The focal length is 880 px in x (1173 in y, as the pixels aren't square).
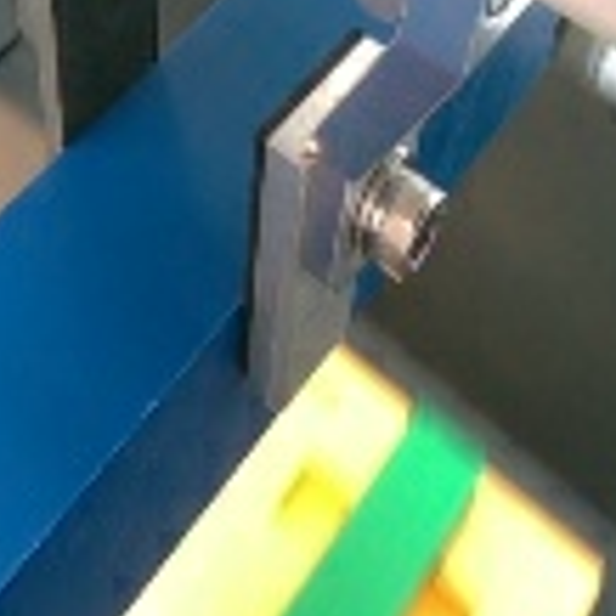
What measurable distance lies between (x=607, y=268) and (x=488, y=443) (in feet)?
0.371

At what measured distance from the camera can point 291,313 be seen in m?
0.122

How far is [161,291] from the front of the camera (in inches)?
4.89

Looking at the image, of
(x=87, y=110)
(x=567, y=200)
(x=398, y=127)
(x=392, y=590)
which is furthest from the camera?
(x=567, y=200)

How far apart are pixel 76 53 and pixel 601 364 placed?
0.361 meters

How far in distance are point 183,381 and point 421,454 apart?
0.293 meters

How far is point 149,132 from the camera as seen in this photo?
140 millimetres

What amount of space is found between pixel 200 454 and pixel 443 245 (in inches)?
13.81

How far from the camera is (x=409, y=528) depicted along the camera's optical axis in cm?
38.2

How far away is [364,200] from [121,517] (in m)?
0.045

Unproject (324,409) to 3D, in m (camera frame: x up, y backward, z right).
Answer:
(-0.038, -0.441, 0.008)

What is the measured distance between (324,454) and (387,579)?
0.071m

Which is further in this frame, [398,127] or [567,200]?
[567,200]

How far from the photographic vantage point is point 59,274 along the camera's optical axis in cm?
12.4

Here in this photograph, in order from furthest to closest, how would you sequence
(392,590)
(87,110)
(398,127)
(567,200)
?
(567,200)
(392,590)
(87,110)
(398,127)

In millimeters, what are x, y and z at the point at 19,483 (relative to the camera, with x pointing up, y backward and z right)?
(-16, -106, -36)

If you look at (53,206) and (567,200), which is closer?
(53,206)

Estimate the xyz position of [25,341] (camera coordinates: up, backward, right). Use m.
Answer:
(-0.003, -0.117, -0.039)

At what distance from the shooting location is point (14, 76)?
1.987 ft

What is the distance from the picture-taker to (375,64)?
0.117 m

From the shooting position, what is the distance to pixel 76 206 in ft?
0.432

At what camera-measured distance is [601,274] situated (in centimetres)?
42.6

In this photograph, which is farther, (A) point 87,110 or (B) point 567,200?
(B) point 567,200
